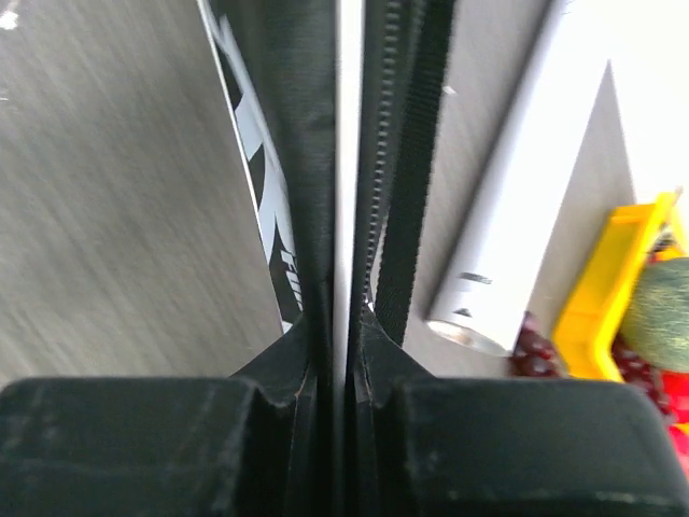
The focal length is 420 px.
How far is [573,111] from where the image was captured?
357 mm

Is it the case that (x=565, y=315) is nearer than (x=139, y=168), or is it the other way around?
(x=139, y=168)

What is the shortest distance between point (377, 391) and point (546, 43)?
0.424 metres

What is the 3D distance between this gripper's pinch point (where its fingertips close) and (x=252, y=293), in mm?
122

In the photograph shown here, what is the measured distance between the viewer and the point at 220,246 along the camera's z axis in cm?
24.6

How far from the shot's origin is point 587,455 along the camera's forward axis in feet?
0.101

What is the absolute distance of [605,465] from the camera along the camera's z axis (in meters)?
0.030

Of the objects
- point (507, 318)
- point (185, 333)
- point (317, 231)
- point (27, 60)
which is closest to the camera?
point (317, 231)

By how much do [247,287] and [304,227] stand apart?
0.582ft

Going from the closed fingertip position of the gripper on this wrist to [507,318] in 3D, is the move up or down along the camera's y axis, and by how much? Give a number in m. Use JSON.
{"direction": "down", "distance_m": 0.026}

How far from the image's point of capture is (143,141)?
0.219 metres

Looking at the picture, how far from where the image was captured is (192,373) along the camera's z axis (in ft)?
0.785

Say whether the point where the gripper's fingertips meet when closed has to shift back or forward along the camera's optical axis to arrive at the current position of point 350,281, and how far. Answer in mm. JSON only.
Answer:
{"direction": "back", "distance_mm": 58}

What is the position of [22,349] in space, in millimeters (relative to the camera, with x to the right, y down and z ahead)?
(-151, 42, 194)

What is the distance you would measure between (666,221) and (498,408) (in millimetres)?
577

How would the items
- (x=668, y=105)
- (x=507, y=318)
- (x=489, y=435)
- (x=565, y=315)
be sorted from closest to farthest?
1. (x=489, y=435)
2. (x=507, y=318)
3. (x=565, y=315)
4. (x=668, y=105)

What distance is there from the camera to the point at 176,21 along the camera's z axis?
0.741 ft

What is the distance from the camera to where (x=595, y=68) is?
1.220 feet

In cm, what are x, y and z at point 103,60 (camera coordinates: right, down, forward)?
(-12.0, -9.8, 20.7)

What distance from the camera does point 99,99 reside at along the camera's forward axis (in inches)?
8.15

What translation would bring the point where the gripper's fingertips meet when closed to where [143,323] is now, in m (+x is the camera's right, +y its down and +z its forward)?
(-0.105, 0.017, 0.074)

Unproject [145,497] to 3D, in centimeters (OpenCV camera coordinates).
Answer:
(-1.4, 1.7, 2.9)

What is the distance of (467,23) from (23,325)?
0.384 metres

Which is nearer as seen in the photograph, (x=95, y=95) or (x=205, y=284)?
(x=95, y=95)

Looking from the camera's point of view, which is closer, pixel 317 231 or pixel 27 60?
pixel 317 231

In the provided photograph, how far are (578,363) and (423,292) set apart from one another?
0.229 m
